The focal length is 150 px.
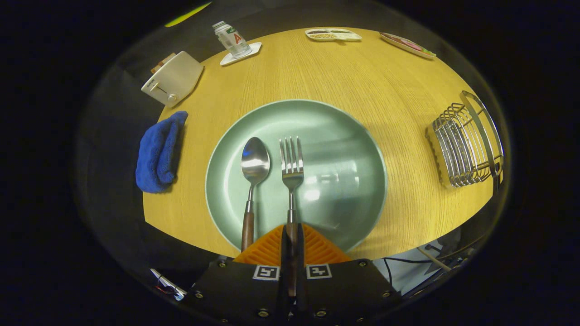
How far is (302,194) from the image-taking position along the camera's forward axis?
0.517ft

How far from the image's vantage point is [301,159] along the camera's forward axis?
0.542ft

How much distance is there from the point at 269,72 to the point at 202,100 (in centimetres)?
18.0

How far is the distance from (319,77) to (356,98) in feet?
0.282

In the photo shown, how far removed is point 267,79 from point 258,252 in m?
0.308

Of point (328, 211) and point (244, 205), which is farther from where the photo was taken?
point (244, 205)

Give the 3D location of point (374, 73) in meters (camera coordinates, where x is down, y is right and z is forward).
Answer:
(-0.201, 0.155, 0.190)

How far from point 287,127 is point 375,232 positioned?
0.591 ft

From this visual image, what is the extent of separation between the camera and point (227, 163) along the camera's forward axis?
0.592 feet

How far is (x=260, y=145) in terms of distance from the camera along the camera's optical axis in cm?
17.6

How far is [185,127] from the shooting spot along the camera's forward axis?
0.253m

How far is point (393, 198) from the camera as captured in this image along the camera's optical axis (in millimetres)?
134

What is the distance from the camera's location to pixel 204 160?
8.19 inches

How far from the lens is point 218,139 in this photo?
0.215 metres

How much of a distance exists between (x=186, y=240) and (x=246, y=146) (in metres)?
0.234

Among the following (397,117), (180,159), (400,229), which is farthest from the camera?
(180,159)

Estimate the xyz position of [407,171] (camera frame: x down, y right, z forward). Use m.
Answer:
(0.009, 0.137, 0.138)

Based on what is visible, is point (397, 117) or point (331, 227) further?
point (397, 117)

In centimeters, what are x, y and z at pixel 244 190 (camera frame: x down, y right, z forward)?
(3.7, -6.2, 17.2)

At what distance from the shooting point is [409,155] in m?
0.141

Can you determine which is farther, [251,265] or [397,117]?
[397,117]

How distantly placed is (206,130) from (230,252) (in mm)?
242

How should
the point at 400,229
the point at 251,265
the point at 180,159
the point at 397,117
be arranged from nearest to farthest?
the point at 251,265 < the point at 400,229 < the point at 397,117 < the point at 180,159
